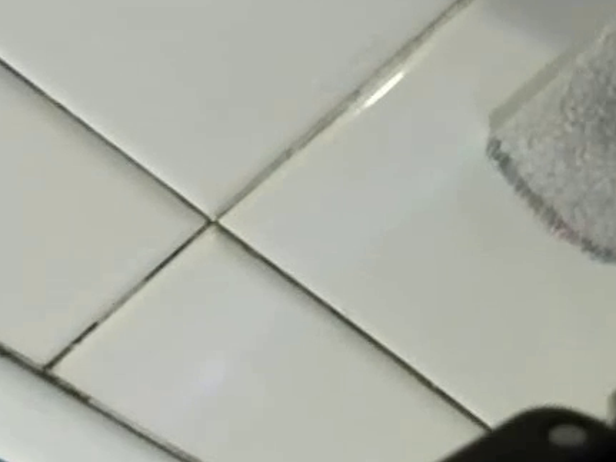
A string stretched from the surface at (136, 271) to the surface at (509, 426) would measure 0.137 m.
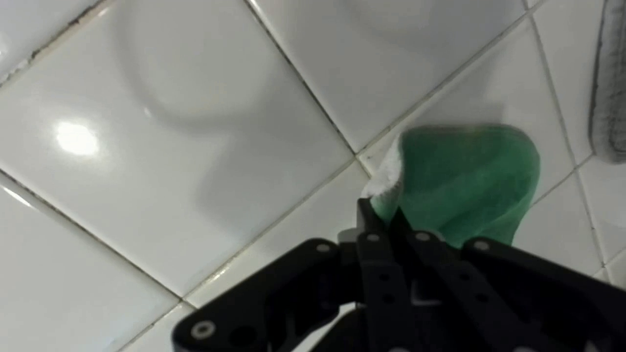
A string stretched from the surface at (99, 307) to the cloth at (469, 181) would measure 0.192 m.
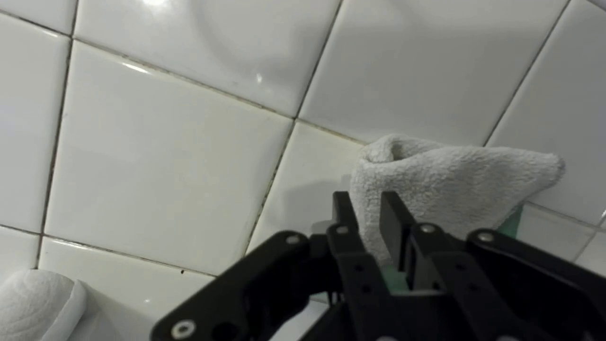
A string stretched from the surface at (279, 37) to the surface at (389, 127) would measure 0.076 m.
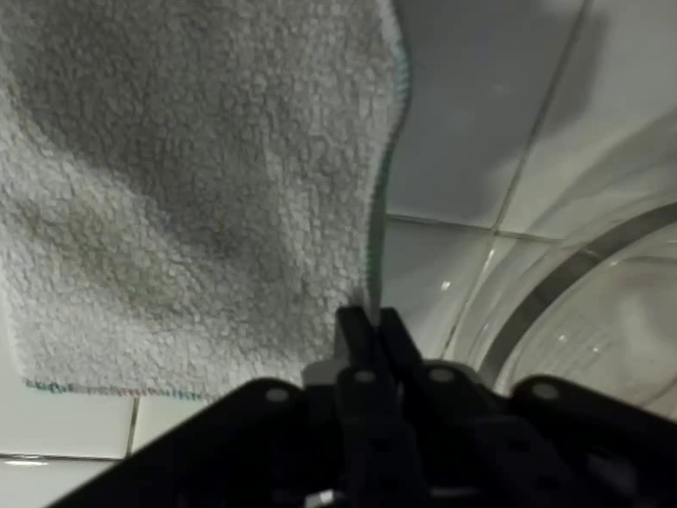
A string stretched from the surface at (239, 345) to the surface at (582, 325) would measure 0.130 m.
